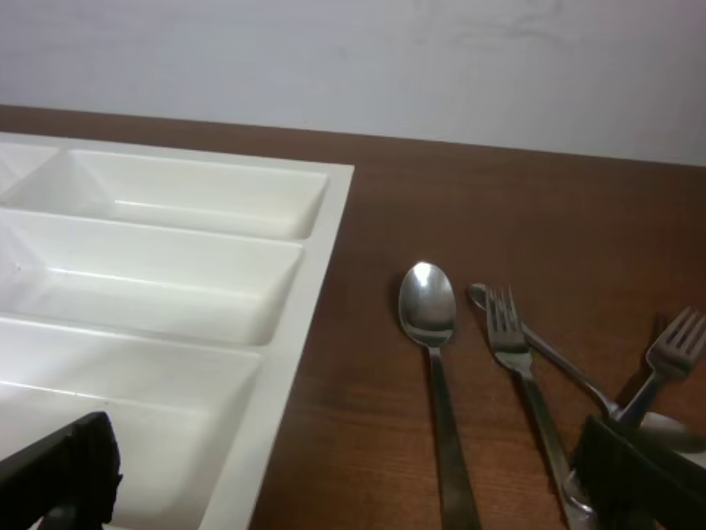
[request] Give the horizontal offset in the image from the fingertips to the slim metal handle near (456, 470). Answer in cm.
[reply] right: 5.9 centimetres
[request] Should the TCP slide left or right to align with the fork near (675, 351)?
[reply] right
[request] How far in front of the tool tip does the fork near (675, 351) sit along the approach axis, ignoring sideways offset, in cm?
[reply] 20.0 centimetres
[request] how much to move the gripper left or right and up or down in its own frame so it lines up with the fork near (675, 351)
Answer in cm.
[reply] right: 22.5 centimetres, then down: 11.8 centimetres
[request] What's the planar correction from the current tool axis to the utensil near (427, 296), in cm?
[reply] right: 5.5 centimetres, then down: 8.7 centimetres
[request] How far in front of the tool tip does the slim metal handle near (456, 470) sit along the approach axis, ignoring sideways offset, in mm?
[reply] 114 millimetres
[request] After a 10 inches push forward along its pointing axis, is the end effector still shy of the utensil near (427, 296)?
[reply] nope
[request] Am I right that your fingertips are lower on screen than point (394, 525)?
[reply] nope
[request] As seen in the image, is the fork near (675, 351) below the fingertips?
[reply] nope
